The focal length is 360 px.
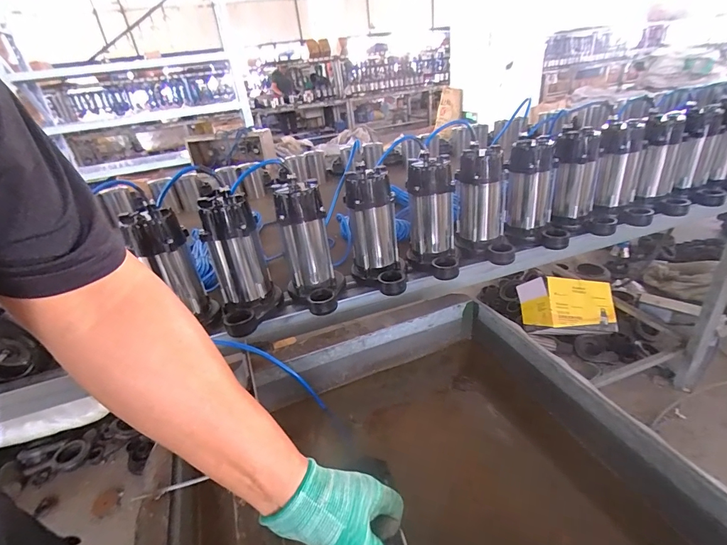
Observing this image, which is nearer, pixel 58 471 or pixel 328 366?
pixel 328 366

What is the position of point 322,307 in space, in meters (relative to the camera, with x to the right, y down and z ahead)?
(-0.078, 0.066, 0.686)

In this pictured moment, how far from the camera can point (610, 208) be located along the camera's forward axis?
0.916 m

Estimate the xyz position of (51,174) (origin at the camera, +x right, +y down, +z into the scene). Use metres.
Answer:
(-0.216, -0.067, 0.251)

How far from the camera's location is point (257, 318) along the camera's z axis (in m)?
0.684

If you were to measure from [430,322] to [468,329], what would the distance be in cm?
10.1

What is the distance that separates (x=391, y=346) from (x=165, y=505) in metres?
0.413

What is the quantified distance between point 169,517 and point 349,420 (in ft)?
1.041

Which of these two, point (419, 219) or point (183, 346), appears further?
point (419, 219)

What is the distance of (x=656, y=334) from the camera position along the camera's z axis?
5.178 feet

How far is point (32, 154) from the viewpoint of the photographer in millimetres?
236

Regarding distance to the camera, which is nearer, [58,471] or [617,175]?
[617,175]

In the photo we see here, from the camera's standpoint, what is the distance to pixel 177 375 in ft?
1.019

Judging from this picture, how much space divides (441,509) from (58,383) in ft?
2.250

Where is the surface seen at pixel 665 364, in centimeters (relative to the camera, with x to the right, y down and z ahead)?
(109.7, 33.5, 132.1)

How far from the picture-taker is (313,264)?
0.747 meters

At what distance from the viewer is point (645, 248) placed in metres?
1.982

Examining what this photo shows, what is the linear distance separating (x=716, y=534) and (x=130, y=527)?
145.1cm

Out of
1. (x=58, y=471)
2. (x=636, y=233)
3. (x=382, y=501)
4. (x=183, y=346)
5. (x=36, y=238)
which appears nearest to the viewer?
(x=36, y=238)

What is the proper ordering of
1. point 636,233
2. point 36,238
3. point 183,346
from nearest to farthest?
1. point 36,238
2. point 183,346
3. point 636,233

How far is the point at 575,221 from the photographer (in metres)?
0.873

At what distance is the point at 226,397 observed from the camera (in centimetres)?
32.7

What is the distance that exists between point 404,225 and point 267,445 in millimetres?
745
